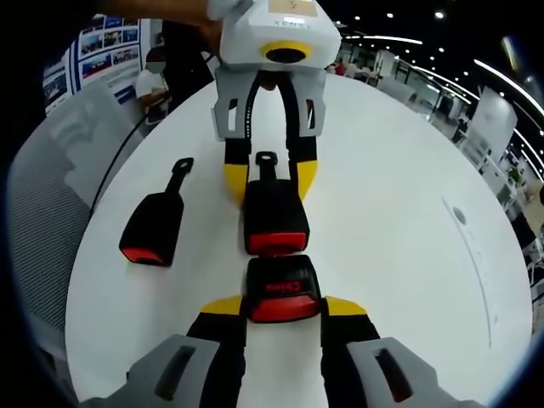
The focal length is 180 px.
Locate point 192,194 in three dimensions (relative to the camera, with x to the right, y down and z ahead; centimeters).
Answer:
(-10.2, -2.0, 19.8)

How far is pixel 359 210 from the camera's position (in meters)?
0.199

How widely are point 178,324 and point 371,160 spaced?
347 millimetres

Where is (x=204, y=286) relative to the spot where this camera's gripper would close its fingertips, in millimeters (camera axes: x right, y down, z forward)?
(-66, 3, 9)

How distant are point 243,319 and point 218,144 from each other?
26.0cm

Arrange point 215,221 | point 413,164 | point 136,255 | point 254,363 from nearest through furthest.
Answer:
1. point 254,363
2. point 136,255
3. point 215,221
4. point 413,164

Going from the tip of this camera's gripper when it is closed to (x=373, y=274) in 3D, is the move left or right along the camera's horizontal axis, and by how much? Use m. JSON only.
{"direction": "right", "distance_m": 0.089}

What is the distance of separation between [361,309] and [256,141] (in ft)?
0.892

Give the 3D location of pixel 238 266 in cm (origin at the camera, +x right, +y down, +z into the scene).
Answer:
(-3.4, 4.8, 14.9)

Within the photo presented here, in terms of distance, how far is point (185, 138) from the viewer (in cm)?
28.3

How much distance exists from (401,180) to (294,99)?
22.7 cm

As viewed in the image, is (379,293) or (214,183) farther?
(214,183)

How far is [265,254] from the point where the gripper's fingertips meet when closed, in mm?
37

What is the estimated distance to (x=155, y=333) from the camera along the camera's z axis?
9.9 cm

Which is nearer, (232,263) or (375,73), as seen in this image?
(232,263)

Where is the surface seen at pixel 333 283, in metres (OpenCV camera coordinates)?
(0.049, 0.064, 0.144)

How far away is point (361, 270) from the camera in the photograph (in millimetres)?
152

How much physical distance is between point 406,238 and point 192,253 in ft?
0.781

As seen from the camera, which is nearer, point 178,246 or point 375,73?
point 178,246

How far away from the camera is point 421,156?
329 mm

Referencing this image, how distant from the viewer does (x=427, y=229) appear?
18.8cm

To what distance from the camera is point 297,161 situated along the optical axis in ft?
0.548

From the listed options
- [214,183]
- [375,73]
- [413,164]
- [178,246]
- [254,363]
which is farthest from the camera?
[375,73]

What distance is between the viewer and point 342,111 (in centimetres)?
42.9

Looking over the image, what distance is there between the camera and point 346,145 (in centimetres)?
29.5

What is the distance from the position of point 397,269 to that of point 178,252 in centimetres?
22.2

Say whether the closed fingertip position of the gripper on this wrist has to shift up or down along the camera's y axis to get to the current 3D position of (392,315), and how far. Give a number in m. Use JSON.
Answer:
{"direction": "down", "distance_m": 0.036}
